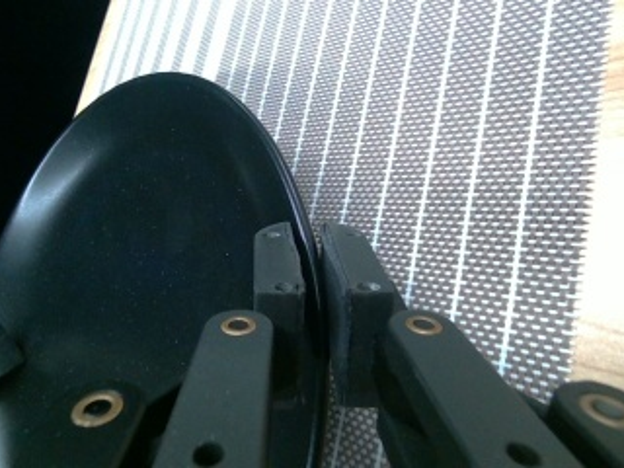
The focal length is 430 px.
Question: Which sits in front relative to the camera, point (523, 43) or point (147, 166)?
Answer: Point (523, 43)

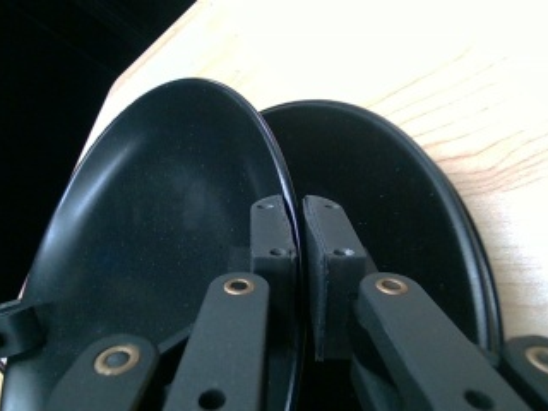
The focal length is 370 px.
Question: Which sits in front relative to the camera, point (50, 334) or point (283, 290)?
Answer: Point (283, 290)

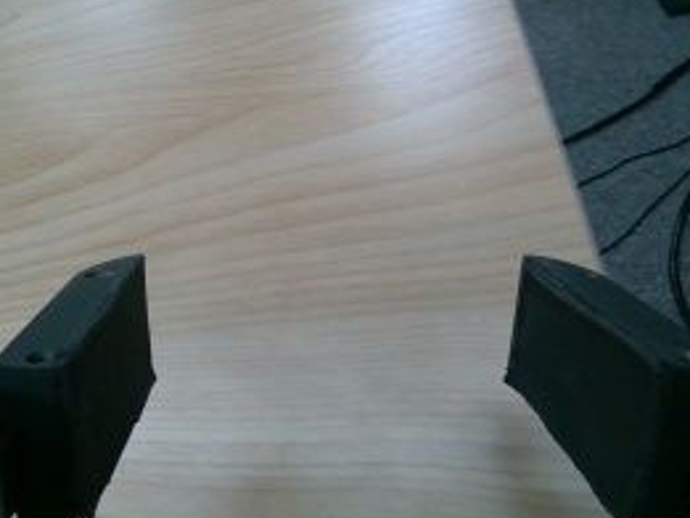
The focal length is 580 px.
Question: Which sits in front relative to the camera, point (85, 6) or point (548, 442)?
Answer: Point (548, 442)

